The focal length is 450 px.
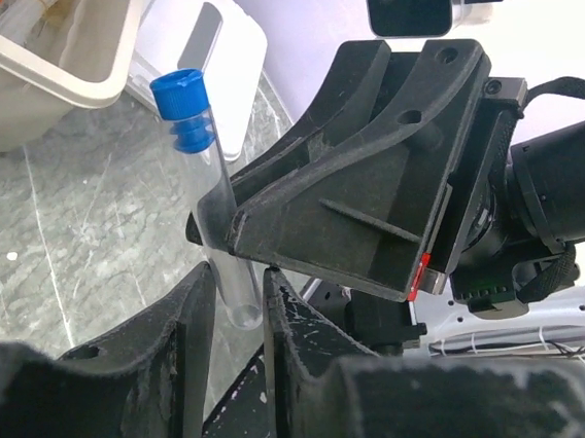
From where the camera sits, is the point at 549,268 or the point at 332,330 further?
the point at 549,268

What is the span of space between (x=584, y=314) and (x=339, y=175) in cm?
38.9

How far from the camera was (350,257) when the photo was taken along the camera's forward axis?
0.517 ft

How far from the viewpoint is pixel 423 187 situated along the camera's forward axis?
16.9 centimetres

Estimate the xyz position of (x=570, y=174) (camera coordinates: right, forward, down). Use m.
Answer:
(0.129, 0.217, -0.021)

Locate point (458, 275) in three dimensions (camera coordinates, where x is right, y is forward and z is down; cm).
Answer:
(10.4, 28.9, 3.5)

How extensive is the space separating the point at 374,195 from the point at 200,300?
0.254 feet

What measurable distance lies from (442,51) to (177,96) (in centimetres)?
11.4

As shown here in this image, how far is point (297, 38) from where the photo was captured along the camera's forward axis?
0.71 metres

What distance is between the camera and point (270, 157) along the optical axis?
6.01 inches

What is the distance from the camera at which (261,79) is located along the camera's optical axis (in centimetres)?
69.3

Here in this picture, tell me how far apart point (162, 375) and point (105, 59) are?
285 mm

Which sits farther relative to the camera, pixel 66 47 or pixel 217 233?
pixel 66 47

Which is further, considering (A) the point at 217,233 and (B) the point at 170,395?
(A) the point at 217,233

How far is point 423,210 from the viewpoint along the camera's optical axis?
0.548ft

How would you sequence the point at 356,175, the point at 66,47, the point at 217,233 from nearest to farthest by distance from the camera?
the point at 217,233 < the point at 356,175 < the point at 66,47

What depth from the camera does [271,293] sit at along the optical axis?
0.366 feet

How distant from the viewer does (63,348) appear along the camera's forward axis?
1.108 ft

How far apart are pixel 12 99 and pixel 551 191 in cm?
31.0

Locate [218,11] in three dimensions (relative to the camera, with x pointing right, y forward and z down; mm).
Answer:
(-106, 631, -299)

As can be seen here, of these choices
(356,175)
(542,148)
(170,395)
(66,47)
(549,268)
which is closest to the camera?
(170,395)

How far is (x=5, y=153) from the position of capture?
34.9cm

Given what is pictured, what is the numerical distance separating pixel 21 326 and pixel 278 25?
1.930 ft
